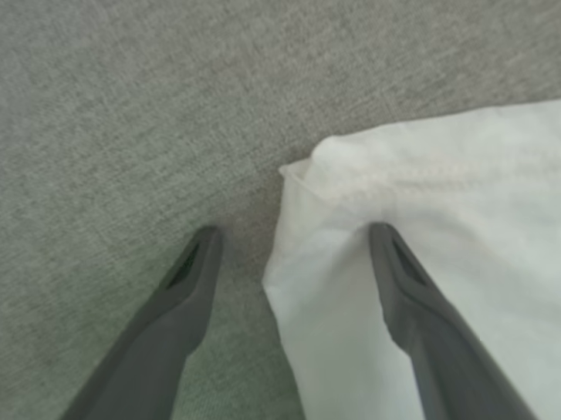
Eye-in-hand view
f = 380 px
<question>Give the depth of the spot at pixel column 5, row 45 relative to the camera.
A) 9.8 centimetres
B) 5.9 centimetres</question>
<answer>A</answer>
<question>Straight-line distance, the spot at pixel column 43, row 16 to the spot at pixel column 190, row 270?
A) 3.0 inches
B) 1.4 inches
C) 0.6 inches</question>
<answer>A</answer>
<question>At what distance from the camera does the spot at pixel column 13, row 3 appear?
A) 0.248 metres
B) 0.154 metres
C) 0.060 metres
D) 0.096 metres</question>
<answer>D</answer>
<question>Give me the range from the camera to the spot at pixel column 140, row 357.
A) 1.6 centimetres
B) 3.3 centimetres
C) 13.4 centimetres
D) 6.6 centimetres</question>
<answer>D</answer>
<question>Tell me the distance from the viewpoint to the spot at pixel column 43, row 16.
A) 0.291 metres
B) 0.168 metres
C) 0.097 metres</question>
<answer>C</answer>
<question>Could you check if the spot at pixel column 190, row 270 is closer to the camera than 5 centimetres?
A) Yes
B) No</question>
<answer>B</answer>
